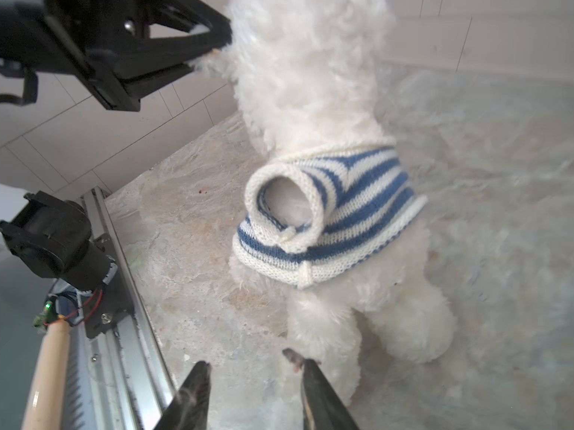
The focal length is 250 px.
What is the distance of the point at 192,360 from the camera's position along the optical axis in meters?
0.279

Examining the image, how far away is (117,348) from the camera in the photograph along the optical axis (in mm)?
299

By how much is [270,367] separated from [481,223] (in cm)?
29.5

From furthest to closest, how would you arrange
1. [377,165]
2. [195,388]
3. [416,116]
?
[416,116] → [377,165] → [195,388]

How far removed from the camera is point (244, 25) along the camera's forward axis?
6.26 inches

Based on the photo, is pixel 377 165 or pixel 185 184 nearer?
pixel 377 165

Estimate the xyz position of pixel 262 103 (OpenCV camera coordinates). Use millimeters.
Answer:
(-17, -66, 165)

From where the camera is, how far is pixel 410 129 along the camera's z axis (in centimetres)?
48.3

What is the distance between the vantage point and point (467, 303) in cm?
28.1

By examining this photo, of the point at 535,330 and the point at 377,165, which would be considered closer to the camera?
the point at 377,165

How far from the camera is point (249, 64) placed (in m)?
0.163

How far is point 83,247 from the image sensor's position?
32.2cm

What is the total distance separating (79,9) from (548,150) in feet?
1.730

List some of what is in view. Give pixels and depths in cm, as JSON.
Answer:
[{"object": "blue-and-white striped knitted sweater", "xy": [343, 207], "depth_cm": 14.7}]

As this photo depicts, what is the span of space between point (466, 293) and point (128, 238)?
509 millimetres

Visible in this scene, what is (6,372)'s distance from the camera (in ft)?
0.965

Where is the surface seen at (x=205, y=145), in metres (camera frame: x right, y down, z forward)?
(-0.202, -0.155, 0.598)

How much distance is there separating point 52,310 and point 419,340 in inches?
18.46
